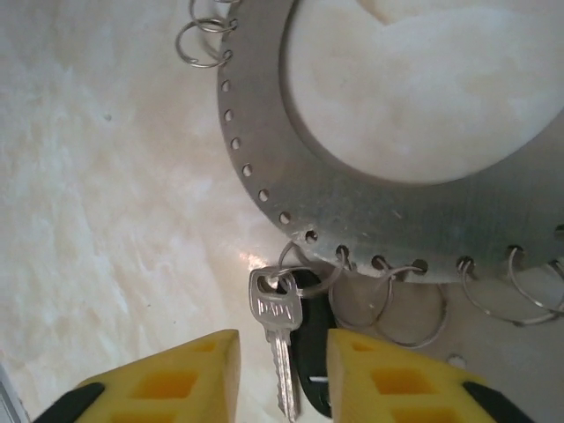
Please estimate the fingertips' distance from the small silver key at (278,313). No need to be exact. 2 cm.
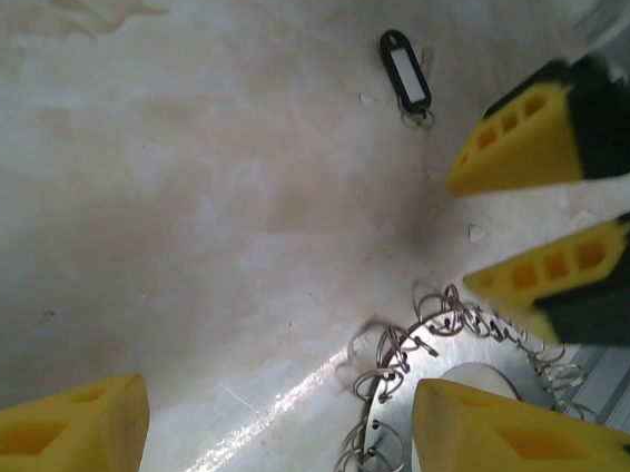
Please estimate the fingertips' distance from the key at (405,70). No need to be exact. 21 cm.
